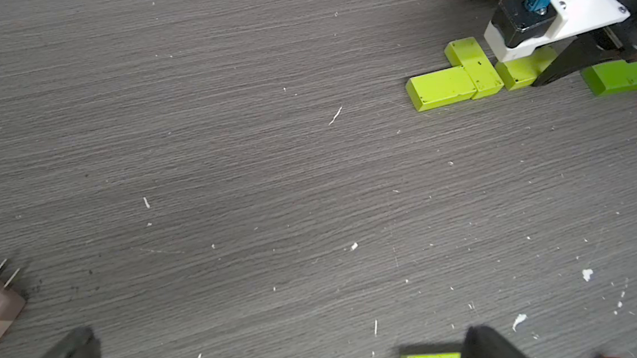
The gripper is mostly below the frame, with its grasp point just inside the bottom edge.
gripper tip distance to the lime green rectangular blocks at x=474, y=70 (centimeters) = 35.8
